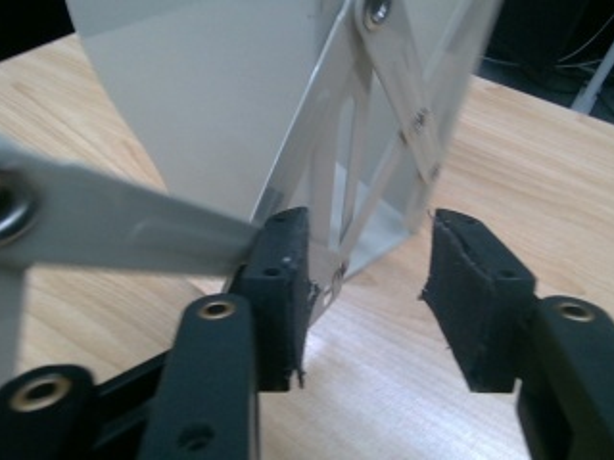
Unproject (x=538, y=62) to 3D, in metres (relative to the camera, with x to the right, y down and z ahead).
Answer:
(0.772, -0.561, 1.330)

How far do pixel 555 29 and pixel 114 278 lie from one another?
1489 mm

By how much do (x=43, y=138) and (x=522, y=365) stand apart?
0.31 m

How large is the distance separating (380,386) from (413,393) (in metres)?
0.01

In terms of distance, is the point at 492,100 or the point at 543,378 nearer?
the point at 543,378

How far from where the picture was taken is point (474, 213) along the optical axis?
0.24m

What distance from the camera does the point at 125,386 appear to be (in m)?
0.07

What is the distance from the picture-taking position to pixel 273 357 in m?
0.08

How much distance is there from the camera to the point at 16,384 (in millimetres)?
60

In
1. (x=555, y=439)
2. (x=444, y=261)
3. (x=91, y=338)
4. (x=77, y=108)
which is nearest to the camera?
(x=555, y=439)

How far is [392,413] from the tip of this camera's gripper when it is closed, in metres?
0.09

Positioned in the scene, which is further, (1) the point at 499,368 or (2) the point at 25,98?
(2) the point at 25,98

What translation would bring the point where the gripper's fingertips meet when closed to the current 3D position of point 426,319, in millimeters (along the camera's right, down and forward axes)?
(41, 37, 87)

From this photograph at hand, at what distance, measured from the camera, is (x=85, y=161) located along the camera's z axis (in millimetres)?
268

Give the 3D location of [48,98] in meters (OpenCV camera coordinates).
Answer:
(-0.185, -0.095, 0.312)

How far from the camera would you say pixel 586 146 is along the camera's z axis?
28.9cm

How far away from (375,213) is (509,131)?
139mm

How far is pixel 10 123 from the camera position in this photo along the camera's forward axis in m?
0.29

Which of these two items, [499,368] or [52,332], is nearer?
[499,368]

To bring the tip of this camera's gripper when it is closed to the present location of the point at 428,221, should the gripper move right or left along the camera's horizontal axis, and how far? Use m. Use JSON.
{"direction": "right", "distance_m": 0.054}

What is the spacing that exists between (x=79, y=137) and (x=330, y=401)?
236mm

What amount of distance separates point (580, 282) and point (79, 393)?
23.6cm

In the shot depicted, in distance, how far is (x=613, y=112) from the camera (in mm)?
1461

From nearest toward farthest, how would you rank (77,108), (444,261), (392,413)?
(444,261) < (392,413) < (77,108)

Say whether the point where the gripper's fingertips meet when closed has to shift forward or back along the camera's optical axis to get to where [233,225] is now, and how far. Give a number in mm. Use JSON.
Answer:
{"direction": "back", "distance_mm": 23}

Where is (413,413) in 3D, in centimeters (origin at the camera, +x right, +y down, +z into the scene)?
(4.5, 7.7, 17.1)

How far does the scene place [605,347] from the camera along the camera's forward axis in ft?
0.19
